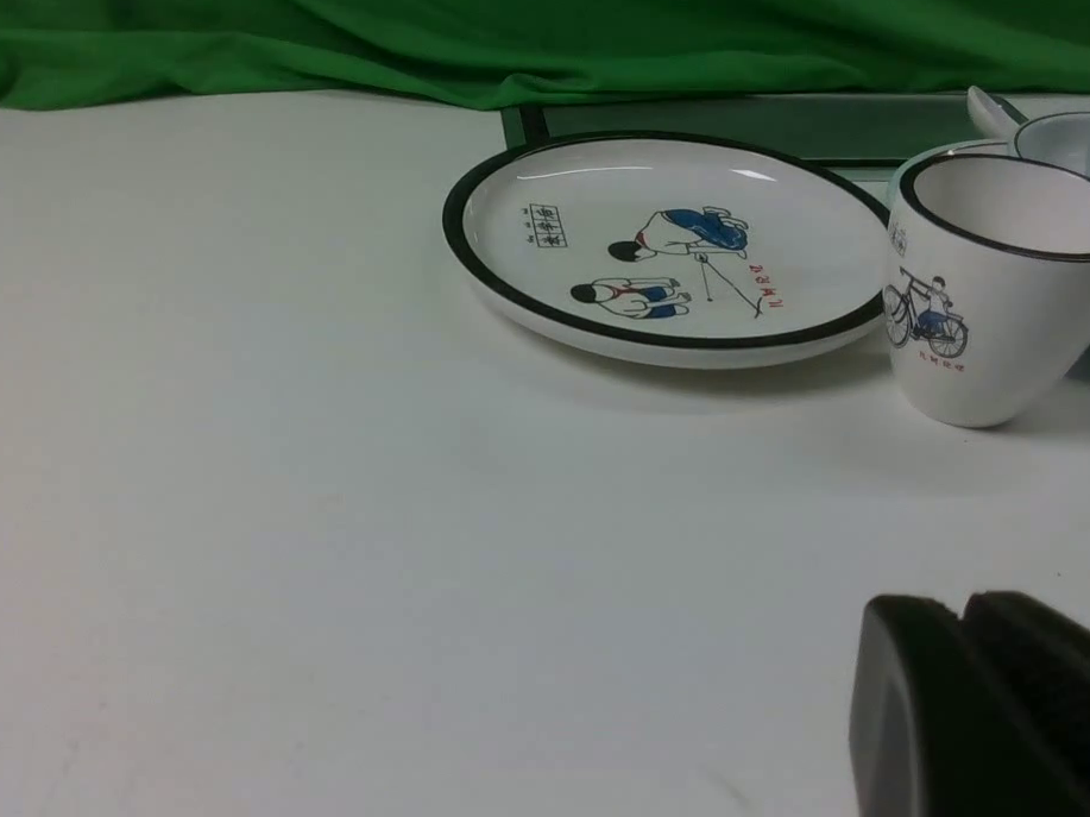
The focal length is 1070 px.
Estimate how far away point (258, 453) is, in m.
0.340
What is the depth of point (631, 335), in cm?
36.2
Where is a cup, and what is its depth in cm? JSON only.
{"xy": [977, 333], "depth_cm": 33.4}
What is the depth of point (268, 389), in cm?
36.7
